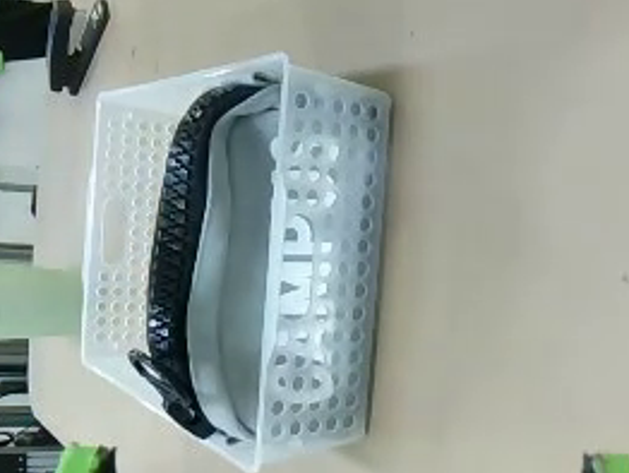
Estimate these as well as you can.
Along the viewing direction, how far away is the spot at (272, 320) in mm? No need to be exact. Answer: ~425 mm
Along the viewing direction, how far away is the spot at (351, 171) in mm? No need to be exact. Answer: ~457 mm
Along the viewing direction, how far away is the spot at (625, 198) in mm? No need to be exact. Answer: ~337 mm
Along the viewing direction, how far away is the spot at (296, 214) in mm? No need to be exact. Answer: ~439 mm
